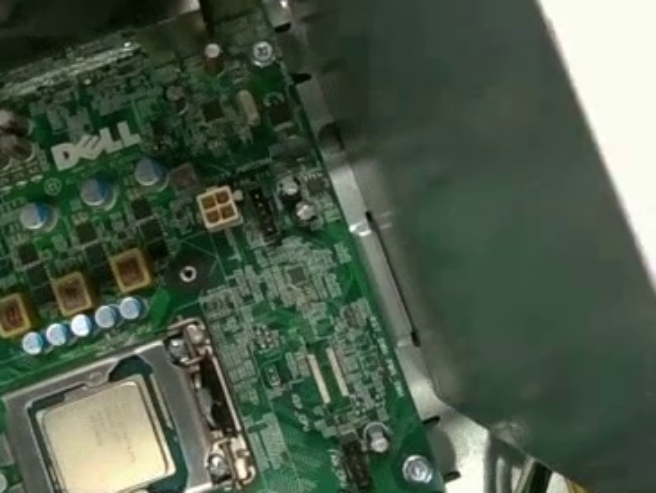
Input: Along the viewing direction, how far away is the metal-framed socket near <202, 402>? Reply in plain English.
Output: Looks like 8.1 inches.
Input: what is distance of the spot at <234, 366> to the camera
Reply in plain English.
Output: Approximately 8.3 inches.
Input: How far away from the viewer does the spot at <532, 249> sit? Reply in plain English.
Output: Looks like 4.1 inches.
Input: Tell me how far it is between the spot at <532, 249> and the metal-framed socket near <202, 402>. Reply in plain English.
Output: Best guess: 5.1 inches.
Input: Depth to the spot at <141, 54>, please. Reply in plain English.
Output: 8.5 inches, roughly.
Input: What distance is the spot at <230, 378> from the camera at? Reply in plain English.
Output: The spot at <230, 378> sits about 8.2 inches away.
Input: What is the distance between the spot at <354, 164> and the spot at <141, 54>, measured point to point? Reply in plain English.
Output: Close to 2.9 inches.
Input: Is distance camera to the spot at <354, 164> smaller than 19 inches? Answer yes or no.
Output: Yes
